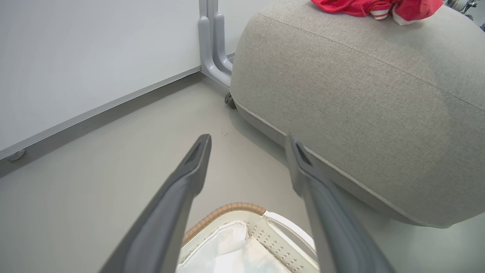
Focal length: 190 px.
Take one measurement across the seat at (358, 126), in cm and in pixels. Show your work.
Physical size ≈ 35.3 cm
Endpoints: (355, 195), (363, 18)
Apparent size = sqrt((363 - 355)^2 + (195 - 18)^2) = 177 px
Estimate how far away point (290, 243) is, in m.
0.268
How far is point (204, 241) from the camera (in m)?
0.279
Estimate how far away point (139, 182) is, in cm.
43.2
